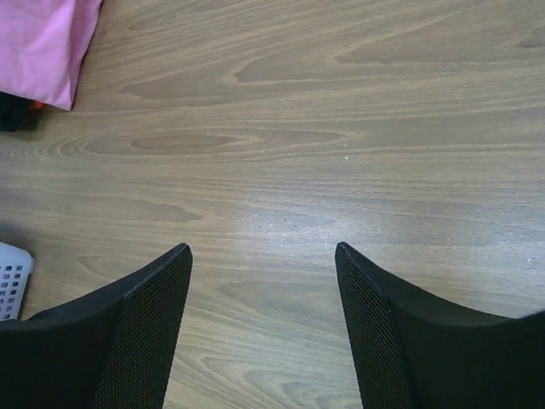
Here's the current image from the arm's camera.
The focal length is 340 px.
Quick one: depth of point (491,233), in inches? ~8.5 inches
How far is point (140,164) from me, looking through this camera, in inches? ~15.3 inches
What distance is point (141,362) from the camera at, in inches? ~3.7 inches
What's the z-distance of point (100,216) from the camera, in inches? ~16.0 inches
